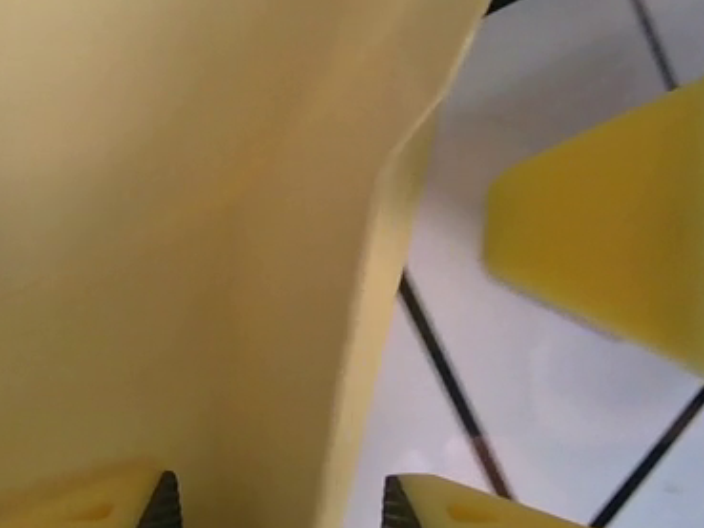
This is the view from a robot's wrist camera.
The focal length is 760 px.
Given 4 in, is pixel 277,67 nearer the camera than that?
No.
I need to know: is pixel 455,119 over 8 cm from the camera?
Yes.
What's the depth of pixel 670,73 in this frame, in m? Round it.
I'd say 0.19 m.
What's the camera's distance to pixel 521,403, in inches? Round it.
Estimated at 6 in.
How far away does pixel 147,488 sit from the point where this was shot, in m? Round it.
Looks like 0.08 m.
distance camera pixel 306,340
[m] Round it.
Maybe 0.12 m.
